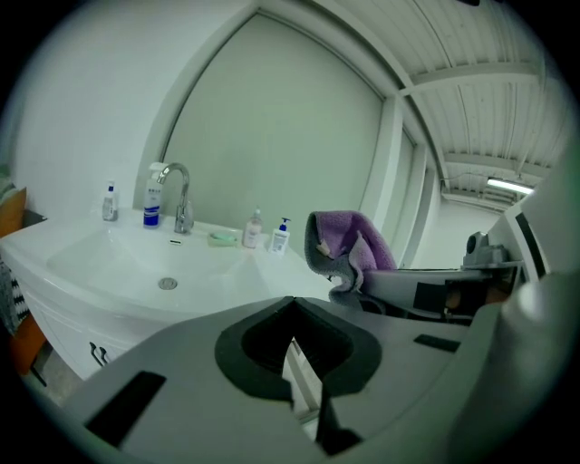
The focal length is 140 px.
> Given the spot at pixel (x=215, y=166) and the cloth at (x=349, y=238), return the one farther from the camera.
spot at pixel (x=215, y=166)
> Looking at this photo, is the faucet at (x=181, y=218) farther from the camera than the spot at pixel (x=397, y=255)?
no
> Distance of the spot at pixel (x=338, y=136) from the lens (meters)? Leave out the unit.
0.950
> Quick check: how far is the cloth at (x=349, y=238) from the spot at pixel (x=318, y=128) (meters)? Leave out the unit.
1.059
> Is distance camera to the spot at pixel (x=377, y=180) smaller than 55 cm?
no
